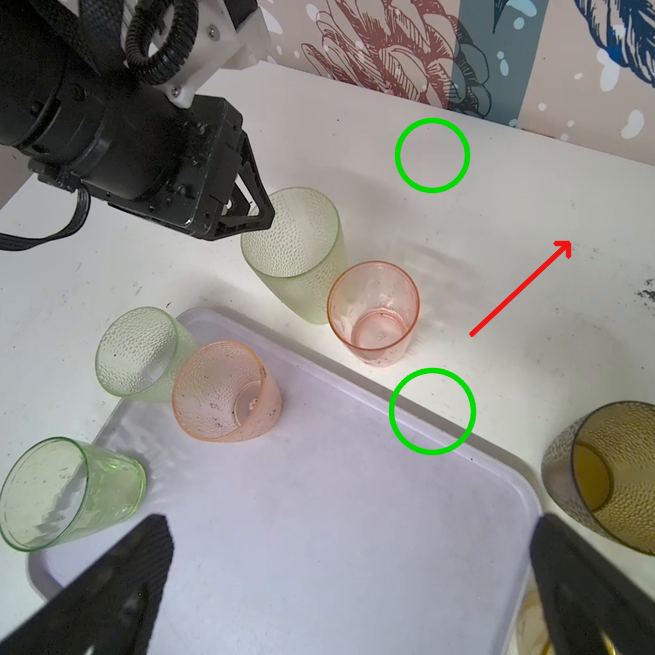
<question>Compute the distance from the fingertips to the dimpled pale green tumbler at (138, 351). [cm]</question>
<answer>32.4 centimeters</answer>
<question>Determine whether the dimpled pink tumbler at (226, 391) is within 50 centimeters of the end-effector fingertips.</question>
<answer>yes</answer>
